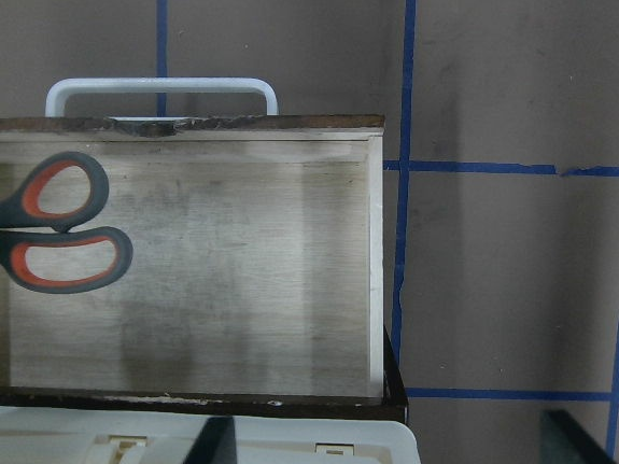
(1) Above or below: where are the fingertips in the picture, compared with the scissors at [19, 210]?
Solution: below
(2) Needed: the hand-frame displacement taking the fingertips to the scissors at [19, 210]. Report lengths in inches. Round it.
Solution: left: 8 inches, up: 3 inches, forward: 6 inches
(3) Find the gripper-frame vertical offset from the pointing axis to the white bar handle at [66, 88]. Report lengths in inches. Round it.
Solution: up: 6 inches
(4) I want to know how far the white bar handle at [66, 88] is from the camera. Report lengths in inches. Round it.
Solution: about 14 inches
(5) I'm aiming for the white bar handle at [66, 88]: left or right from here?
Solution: left
